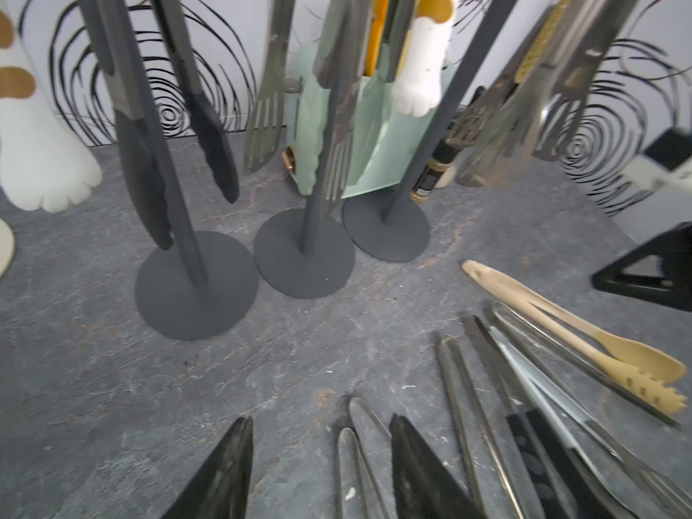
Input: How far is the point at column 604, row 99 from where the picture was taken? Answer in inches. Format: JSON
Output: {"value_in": 24.4}
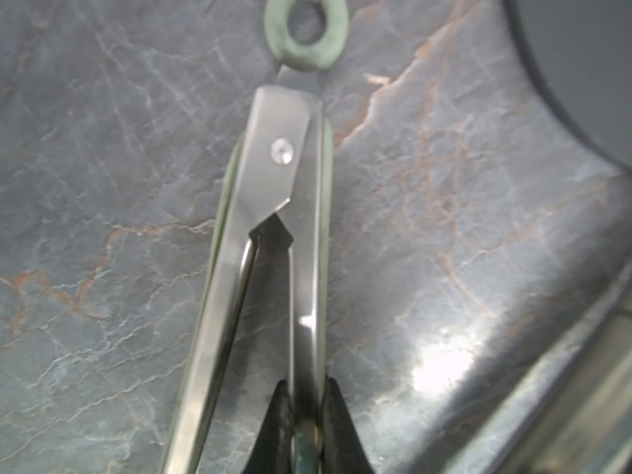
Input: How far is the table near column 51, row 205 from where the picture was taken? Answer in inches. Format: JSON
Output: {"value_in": 3.8}
